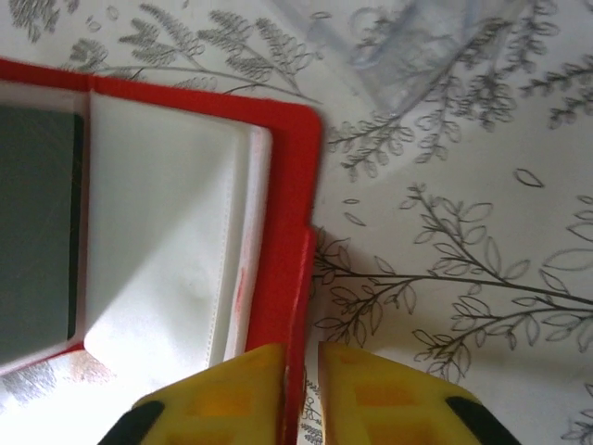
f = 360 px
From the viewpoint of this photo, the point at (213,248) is ninety-nine millimetres away.
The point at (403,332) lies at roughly eighty-eight millimetres from the camera.
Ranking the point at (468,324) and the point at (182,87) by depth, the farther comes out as the point at (182,87).
